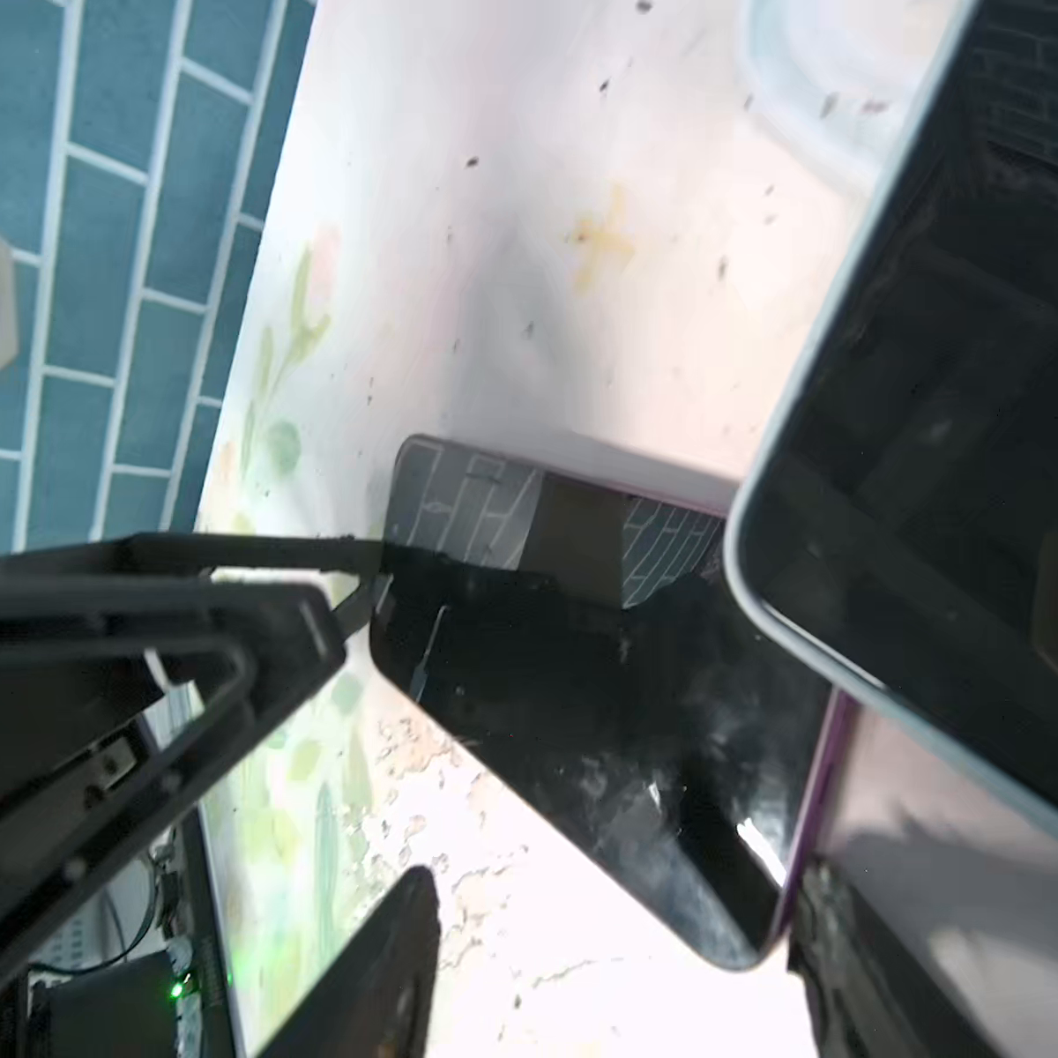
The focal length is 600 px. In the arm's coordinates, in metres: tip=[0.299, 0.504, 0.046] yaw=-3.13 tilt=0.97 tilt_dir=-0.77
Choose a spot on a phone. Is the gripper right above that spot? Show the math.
Phone: pixel (560, 626)
Going straight down, the gripper lands at: (687, 859)
Error right in the image ≈ -0.033 m
Error up in the image ≈ 0.040 m
Image right, in the arm's axes = (cos(yaw), sin(yaw)) = (cos(-3.13), sin(-3.13)) = (-1.000, -0.012)
Image up, in the arm's axes = (-sin(yaw), cos(yaw)) = (0.012, -1.000)
Move = error right × image right + error up × image up = -0.033 × (-1.000, -0.012) + 0.040 × (0.012, -1.000) = (0.033, -0.040) m
New position = tip + move = (0.299, 0.504) + (0.033, -0.040) = (0.332, 0.464) m
Length of the move = √(0.033² + (-0.040)²) = 0.052 m
Lined up (within 0.02 m)? 0.052 ≥ 0.02, so no
